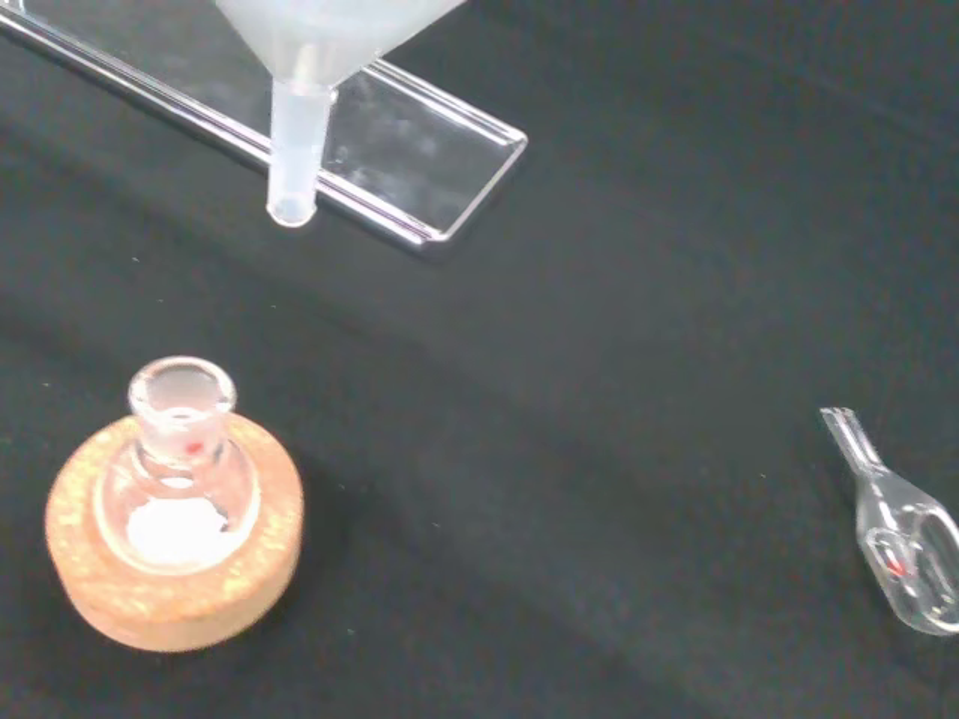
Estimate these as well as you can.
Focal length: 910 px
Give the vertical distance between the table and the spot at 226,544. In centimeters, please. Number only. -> 3.2
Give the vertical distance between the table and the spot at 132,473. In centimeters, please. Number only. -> 4.8
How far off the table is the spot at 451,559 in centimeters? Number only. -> 0.0
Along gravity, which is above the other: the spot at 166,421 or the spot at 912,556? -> spot at 166,421
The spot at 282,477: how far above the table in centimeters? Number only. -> 3.0
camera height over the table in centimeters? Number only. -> 31.3
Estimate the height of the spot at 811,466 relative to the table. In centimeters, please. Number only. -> 0.0
